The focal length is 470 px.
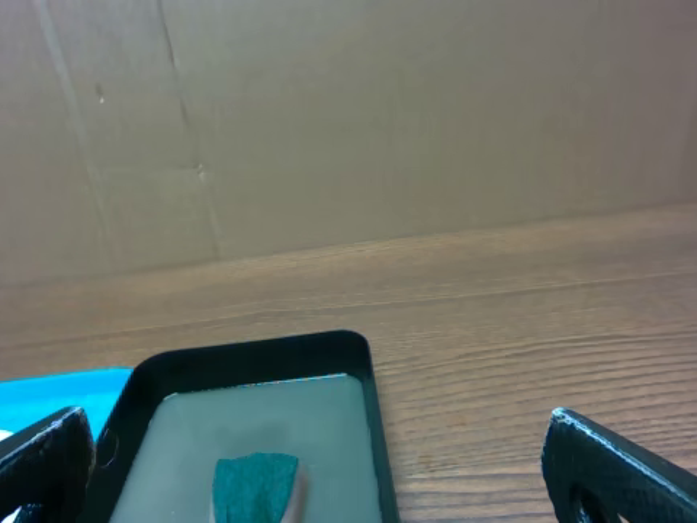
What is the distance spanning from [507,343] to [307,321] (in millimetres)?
189

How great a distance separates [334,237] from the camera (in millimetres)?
639

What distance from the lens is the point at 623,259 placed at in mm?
520

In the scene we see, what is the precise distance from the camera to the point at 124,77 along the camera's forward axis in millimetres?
543

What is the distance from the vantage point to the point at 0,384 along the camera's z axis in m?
0.40

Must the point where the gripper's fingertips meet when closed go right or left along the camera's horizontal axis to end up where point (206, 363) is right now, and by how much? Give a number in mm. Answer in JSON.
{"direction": "left", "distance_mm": 109}

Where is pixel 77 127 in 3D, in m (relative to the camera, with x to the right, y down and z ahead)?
(-0.339, -0.168, 0.563)

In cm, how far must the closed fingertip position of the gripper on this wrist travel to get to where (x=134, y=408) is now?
30.6

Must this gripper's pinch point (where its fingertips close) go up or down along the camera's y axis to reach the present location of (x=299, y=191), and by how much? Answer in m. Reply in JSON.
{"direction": "up", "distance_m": 0.126}

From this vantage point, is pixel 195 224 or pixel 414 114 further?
pixel 195 224

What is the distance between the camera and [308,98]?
56.4 cm

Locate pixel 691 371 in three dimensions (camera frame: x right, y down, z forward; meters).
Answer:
(0.251, 0.080, 0.362)

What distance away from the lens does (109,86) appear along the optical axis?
0.55 m

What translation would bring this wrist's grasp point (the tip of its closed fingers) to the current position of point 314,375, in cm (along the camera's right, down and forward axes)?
(-2.2, 5.9, 29.2)

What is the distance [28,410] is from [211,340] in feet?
0.55

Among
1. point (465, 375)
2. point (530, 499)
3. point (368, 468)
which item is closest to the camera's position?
point (530, 499)

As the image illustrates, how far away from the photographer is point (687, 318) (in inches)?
16.41

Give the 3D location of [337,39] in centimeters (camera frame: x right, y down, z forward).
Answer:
(-1.3, -25.5, 54.0)

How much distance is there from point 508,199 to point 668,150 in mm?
201

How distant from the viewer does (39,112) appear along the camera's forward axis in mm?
554

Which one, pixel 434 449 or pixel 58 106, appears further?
pixel 58 106

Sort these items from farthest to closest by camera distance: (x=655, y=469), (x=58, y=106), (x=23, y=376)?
1. (x=58, y=106)
2. (x=23, y=376)
3. (x=655, y=469)

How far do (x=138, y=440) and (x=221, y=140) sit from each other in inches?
14.70

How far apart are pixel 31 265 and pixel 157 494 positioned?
491mm

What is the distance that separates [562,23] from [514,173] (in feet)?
0.57

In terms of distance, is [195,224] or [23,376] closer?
[23,376]

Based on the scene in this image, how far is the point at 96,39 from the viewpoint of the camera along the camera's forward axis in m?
0.53
